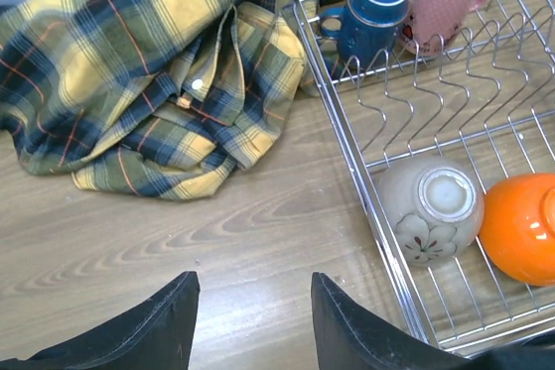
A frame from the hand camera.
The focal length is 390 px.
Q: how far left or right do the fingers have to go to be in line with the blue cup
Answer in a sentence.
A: I need to move sideways to line up with the blue cup, and the move is 10.7 centimeters to the right.
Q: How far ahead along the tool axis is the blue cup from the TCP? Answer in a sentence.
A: The gripper's remaining advance to be level with the blue cup is 32.7 centimeters.
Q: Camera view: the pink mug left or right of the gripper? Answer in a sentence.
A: For alignment with the pink mug, the direction of travel is right.
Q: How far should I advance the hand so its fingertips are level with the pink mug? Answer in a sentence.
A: The approach depth from the fingertips to the pink mug is about 35.5 centimeters.
